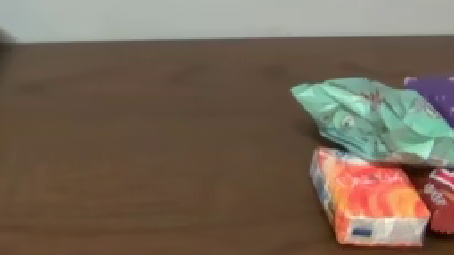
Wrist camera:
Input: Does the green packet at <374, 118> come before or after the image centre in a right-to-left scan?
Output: Before.
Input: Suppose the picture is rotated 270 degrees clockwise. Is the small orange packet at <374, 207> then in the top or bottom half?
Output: Top.
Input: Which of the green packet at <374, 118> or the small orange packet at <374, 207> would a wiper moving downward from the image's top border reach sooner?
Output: The green packet.
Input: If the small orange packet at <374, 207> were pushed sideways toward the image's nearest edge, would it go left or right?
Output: Right.
